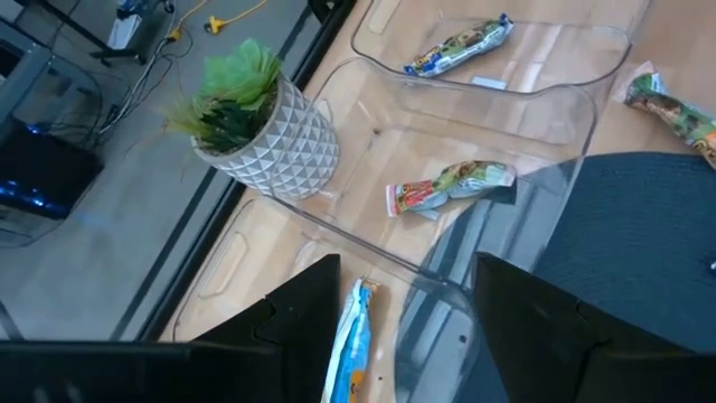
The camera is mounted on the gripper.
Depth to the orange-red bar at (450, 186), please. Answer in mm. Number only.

365

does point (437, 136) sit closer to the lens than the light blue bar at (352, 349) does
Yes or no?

No.

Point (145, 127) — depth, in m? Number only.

2.441

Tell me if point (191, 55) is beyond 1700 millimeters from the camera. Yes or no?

Yes.

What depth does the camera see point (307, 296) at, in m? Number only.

0.074

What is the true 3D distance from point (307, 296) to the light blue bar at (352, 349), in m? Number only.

0.295

